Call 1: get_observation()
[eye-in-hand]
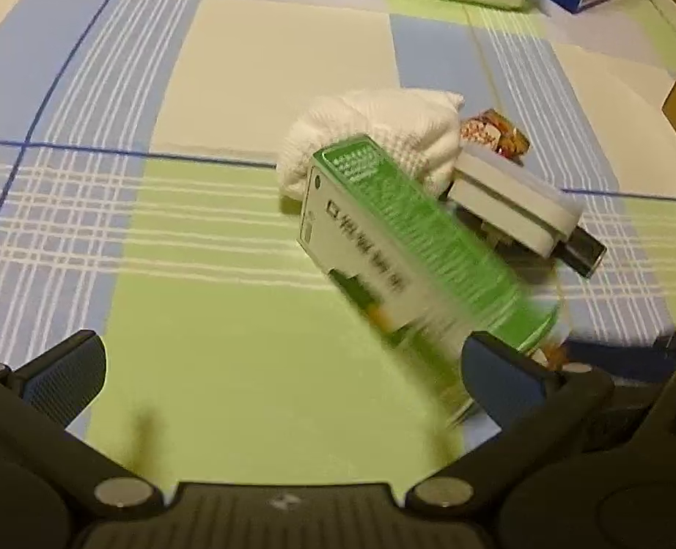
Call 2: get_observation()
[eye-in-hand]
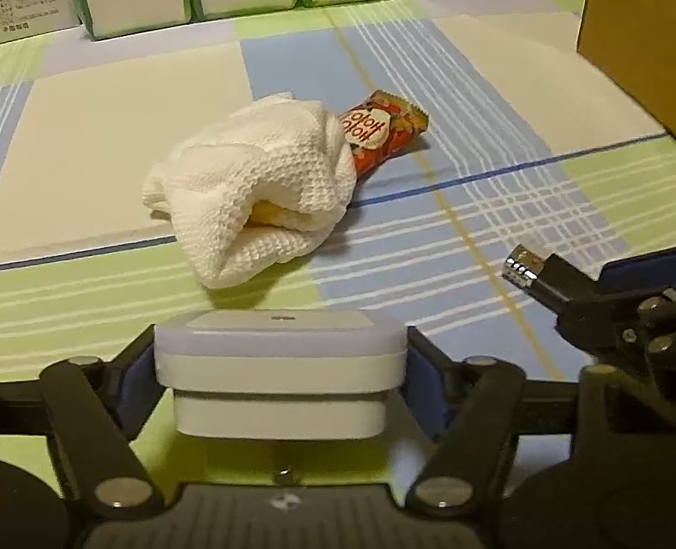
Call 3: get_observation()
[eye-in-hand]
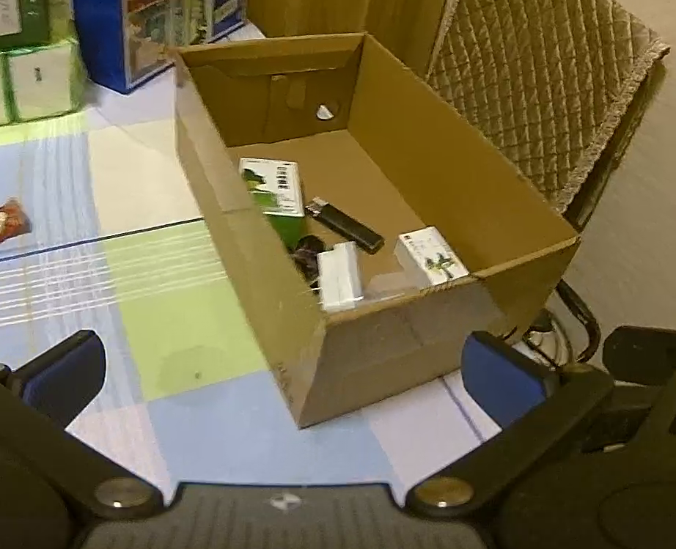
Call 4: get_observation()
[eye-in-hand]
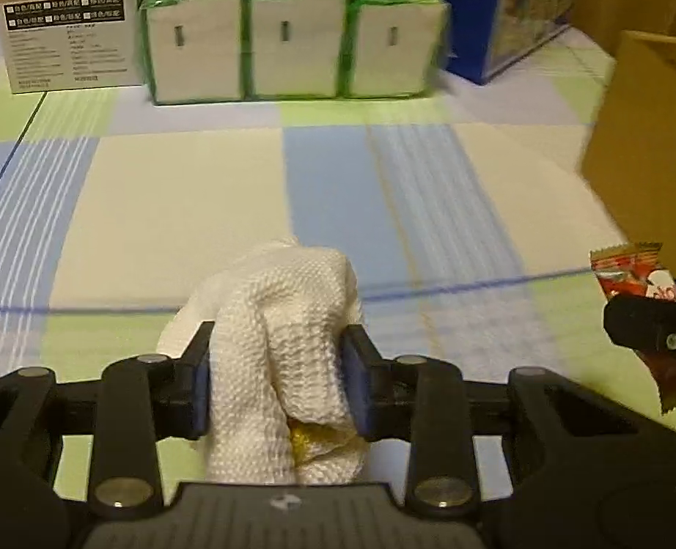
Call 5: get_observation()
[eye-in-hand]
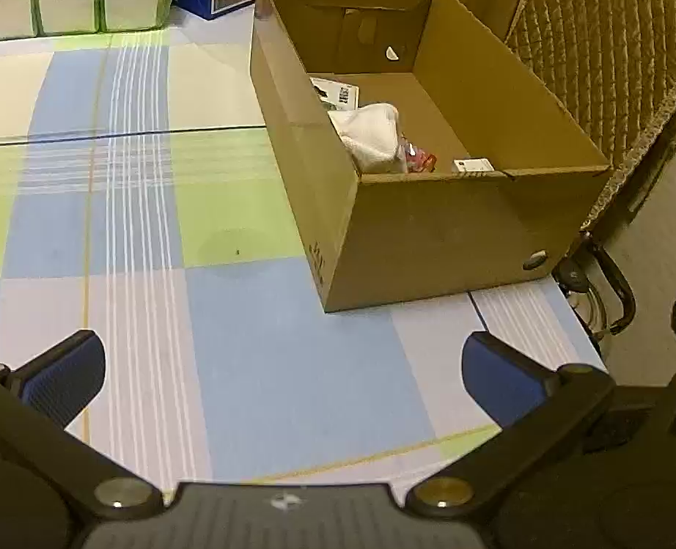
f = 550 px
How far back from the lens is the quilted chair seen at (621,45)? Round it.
76 cm

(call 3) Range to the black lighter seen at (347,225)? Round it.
52 cm

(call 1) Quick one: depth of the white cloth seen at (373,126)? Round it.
25 cm

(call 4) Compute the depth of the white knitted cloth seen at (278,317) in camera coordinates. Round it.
13 cm

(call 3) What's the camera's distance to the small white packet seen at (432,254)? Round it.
48 cm

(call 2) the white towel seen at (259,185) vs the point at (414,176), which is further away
The point at (414,176)

